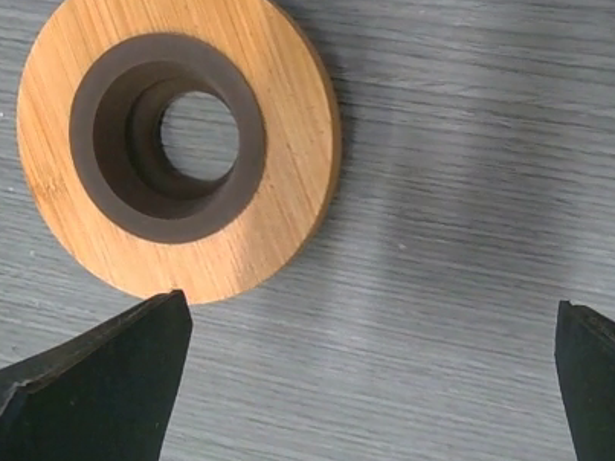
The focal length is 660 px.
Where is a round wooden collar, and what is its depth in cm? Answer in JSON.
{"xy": [168, 29], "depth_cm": 18.6}
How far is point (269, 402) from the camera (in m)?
0.231
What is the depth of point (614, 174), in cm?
19.6
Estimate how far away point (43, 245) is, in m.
0.234
